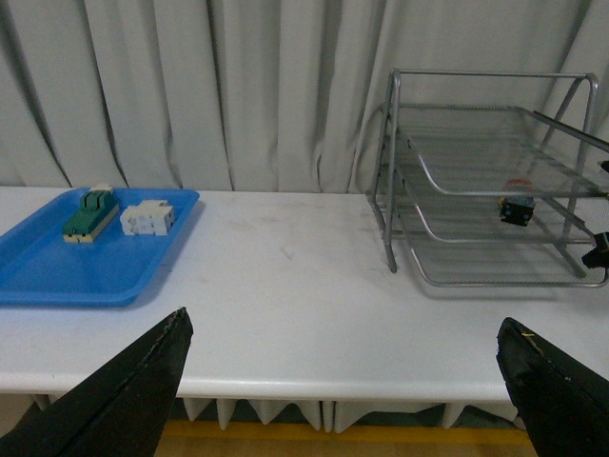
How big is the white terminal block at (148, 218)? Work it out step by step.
Physical size ≈ 8.5 cm
Opposite edges: (120, 218), (174, 218)
Apparent size = 174 - 120 = 54 px
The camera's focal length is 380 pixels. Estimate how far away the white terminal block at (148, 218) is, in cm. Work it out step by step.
Depth = focal length · physical size / apparent size = 380 · 8.5 / 54 = 59.8 cm
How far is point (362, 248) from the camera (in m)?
0.611
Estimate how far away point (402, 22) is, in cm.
58.0
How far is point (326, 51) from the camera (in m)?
0.625
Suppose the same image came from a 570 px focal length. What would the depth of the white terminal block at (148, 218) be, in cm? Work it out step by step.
Depth = focal length · physical size / apparent size = 570 · 8.5 / 54 = 89.7 cm
